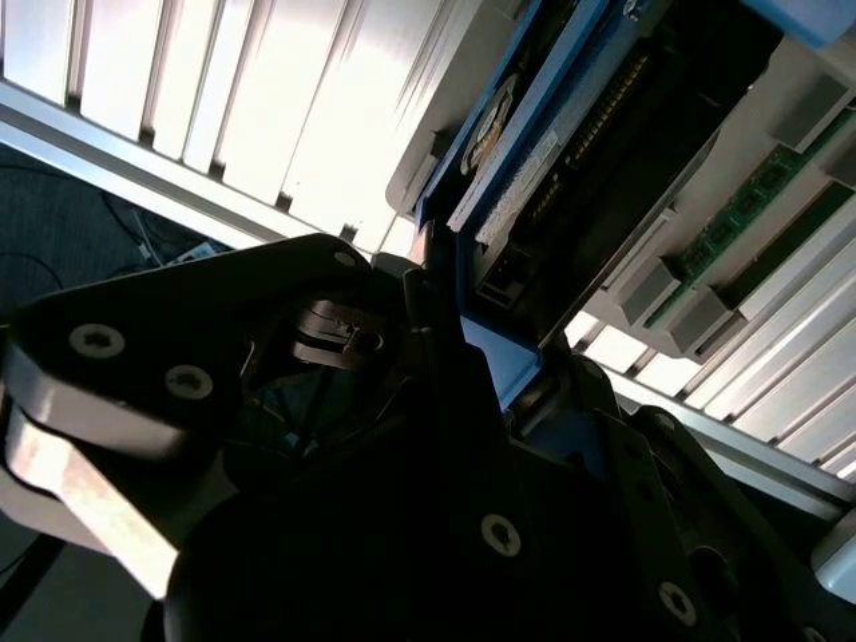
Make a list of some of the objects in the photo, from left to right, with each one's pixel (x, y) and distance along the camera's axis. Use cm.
green RAM module: [781, 165]; 24.4 cm
green RAM module: [835, 195]; 25.8 cm

